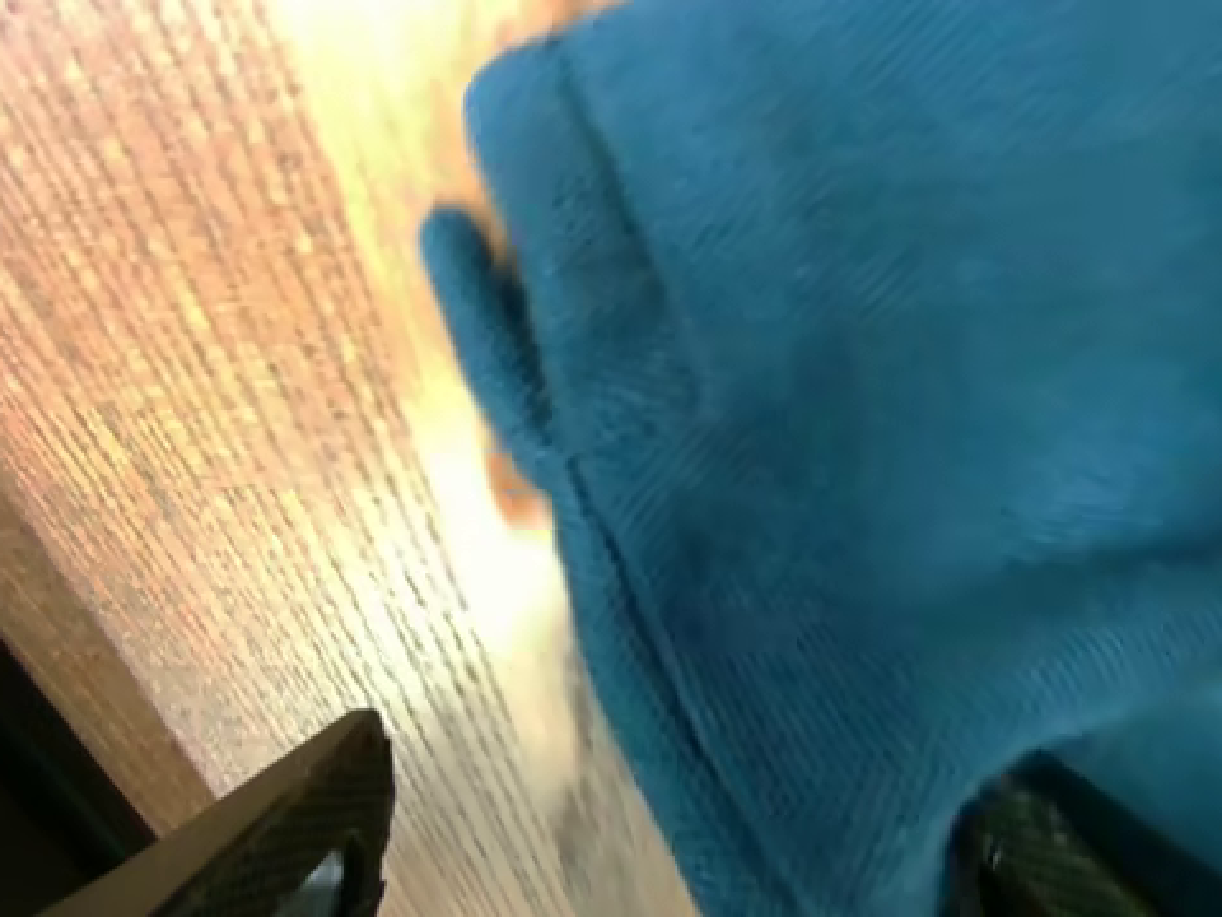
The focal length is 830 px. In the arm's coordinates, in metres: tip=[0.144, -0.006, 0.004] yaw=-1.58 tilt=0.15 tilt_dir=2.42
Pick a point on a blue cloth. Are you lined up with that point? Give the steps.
Blue cloth: pixel (971, 340)
Going straight down, the gripper lands at: (682, 637)
Offset right in the image ≈ 0.027 m
Offset up in the image ≈ 0.048 m
Image right, in the arm's axes = (cos(yaw), sin(yaw)) = (cos(-1.58), sin(-1.58)) = (-0.009, -1.000)
Image up, in the arm's axes = (-sin(yaw), cos(yaw)) = (1.000, -0.009)
Move = offset right * image right + offset up * image up = 0.027 * (-0.009, -1.000) + 0.048 * (1.000, -0.009) = (0.048, -0.027) m
Goal = tip + move = (0.144, -0.006) + (0.048, -0.027) = (0.192, -0.033) m
Distance to move = sqrt(0.048^2 + (-0.027)^2) = 0.055 m
Lined up (within 0.02 m)? 0.055 >= 0.02, so no
